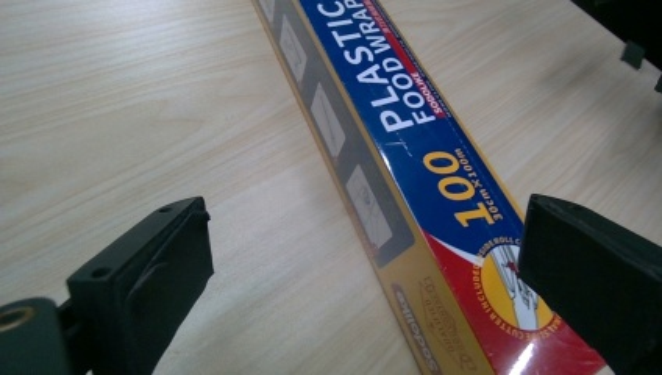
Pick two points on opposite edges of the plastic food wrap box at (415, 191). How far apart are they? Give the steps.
Actual size: about 6.7 cm
Opposite edges: (357, 224), (481, 155)
Size in the image = sqrt((481 - 357)^2 + (224 - 155)^2) = 142 px
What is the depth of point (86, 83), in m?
0.179
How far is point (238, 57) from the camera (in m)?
0.215
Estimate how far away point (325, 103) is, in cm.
17.3
